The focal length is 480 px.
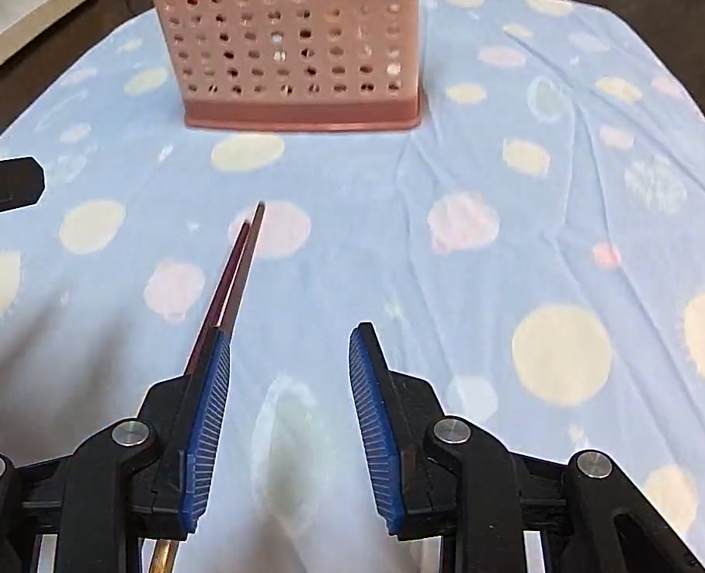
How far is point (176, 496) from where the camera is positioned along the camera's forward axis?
0.217ft

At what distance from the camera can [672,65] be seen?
0.758 meters

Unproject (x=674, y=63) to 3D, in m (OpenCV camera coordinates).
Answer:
(0.688, -0.421, 0.753)

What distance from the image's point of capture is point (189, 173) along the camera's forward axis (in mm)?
308

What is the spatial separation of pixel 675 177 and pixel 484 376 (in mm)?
220

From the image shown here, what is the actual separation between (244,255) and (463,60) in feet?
0.902

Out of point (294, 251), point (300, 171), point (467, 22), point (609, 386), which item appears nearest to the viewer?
point (609, 386)

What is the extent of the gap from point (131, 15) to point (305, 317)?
88.0 centimetres

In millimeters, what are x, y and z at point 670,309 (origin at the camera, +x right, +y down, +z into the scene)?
(174, 18, 222)

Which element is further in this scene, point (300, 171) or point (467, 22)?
point (467, 22)

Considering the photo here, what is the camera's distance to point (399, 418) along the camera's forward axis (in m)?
0.088

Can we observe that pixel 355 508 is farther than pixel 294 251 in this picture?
No

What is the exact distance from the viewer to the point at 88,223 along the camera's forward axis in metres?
0.282

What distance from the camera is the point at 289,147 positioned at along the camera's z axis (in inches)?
12.53

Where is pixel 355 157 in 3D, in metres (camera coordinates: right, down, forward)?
(0.003, -0.084, 0.309)

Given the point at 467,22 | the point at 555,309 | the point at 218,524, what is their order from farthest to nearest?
the point at 467,22 → the point at 555,309 → the point at 218,524

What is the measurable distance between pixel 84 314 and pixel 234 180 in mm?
128

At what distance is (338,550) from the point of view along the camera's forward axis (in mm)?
167

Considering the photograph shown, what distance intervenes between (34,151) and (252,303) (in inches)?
11.05

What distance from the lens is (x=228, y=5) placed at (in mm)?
261

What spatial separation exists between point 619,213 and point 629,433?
0.142 m

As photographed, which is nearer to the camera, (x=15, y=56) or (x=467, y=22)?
(x=467, y=22)

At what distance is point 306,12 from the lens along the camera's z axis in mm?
265
